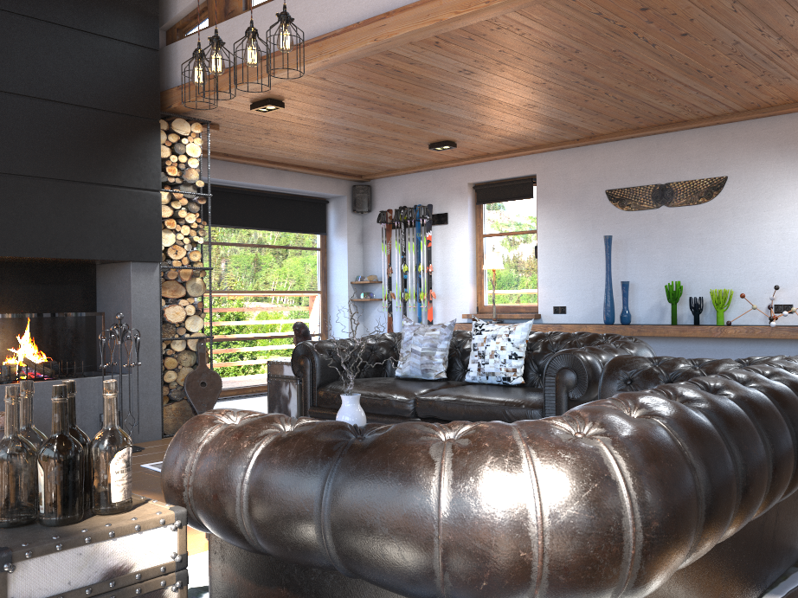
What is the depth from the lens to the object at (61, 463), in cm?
160.3
